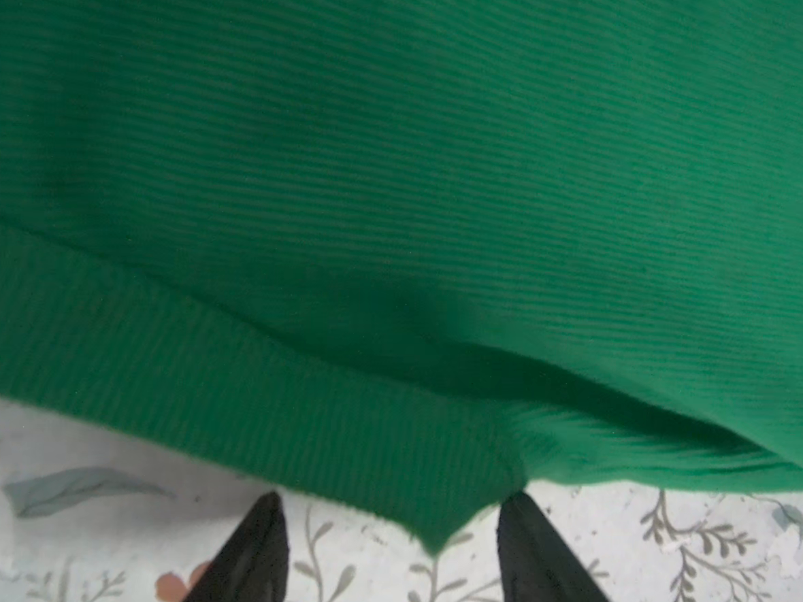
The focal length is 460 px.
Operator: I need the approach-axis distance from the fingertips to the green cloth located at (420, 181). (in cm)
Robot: 1.9 centimeters.
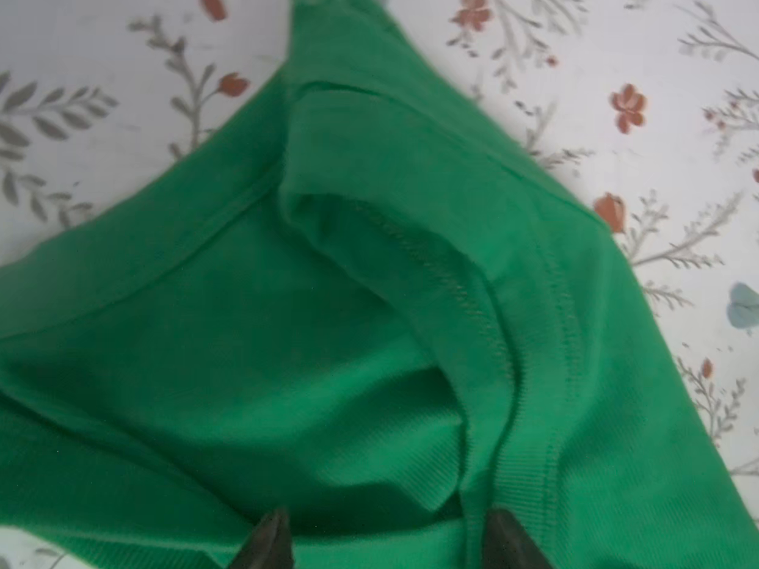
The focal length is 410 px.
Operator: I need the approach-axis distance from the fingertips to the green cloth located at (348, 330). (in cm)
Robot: 5.4 centimeters.
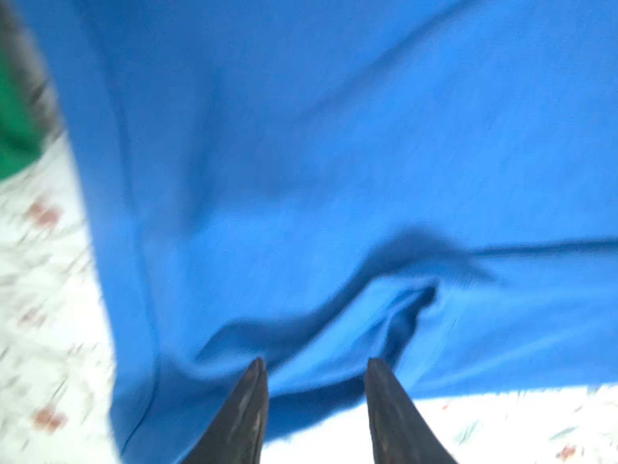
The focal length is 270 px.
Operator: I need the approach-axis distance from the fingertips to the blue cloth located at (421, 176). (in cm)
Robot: 6.4 centimeters.
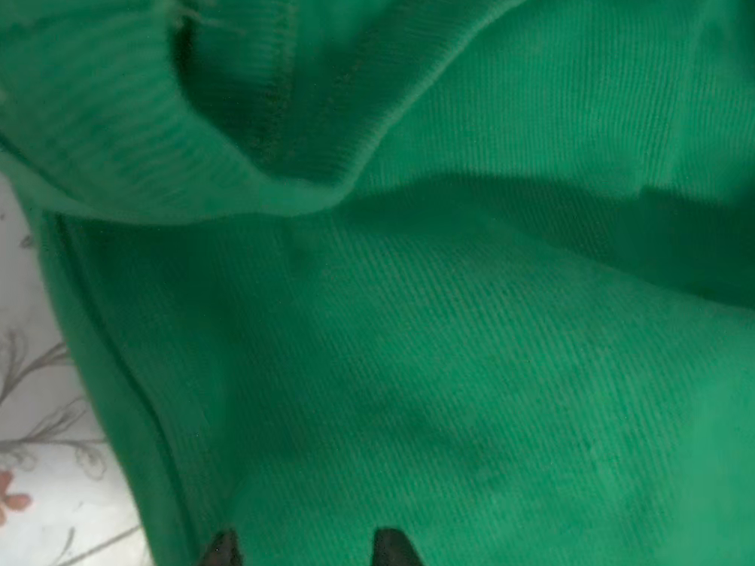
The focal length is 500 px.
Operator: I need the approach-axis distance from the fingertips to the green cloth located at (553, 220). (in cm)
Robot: 5.1 centimeters.
